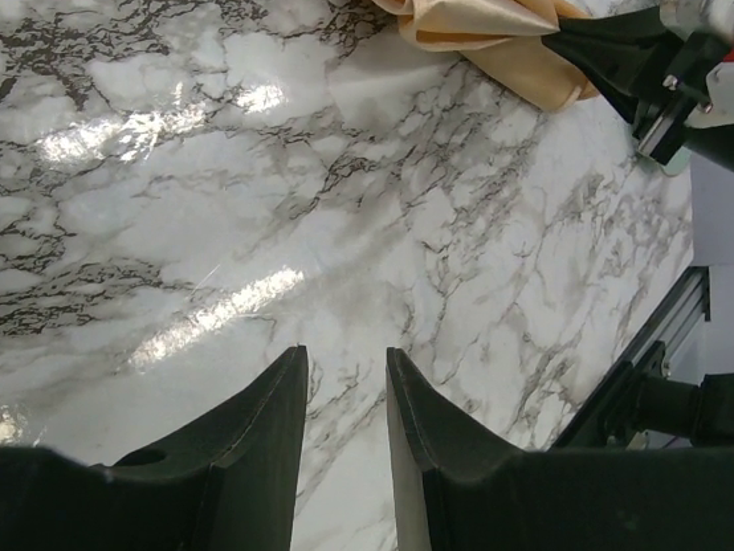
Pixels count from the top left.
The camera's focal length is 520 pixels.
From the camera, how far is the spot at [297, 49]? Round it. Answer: Approx. 26 cm.
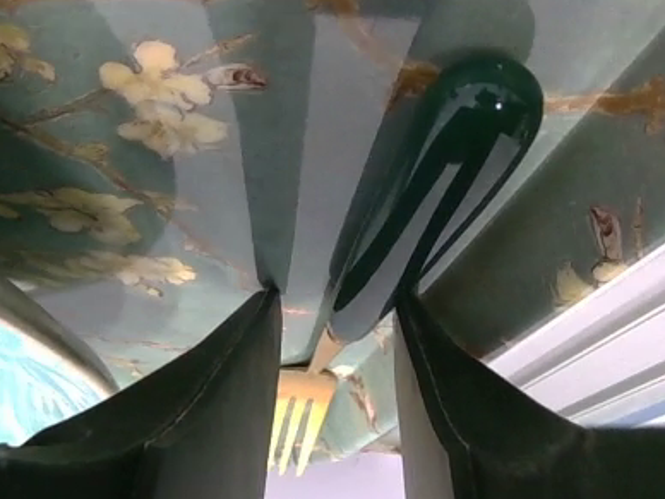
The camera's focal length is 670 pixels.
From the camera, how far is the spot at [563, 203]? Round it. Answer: Approx. 10 cm.
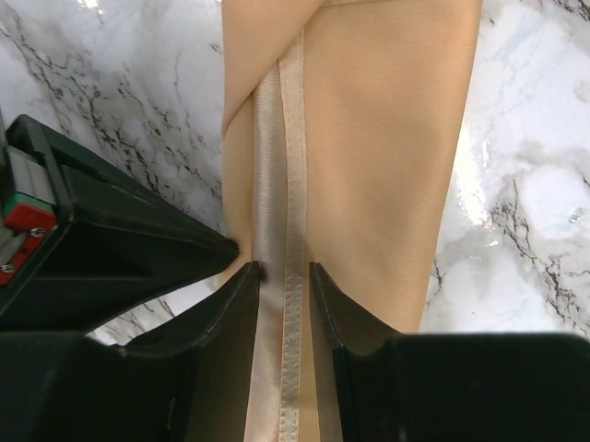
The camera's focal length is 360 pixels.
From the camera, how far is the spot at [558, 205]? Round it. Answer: Approx. 15 cm.
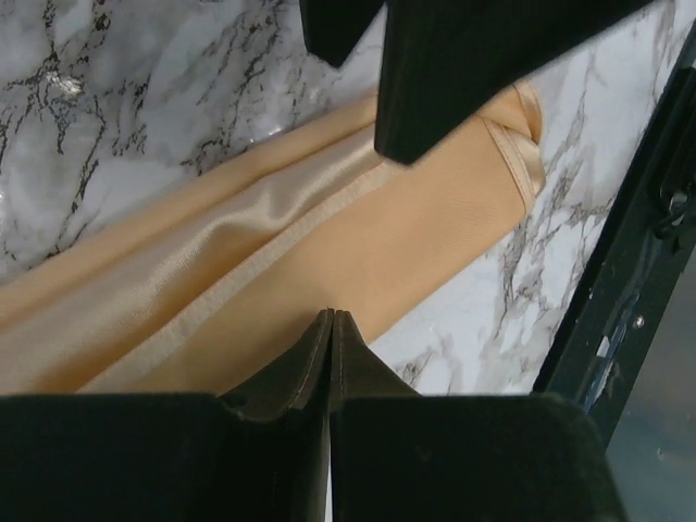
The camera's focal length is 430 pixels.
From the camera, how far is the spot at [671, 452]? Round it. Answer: Approx. 45 cm.
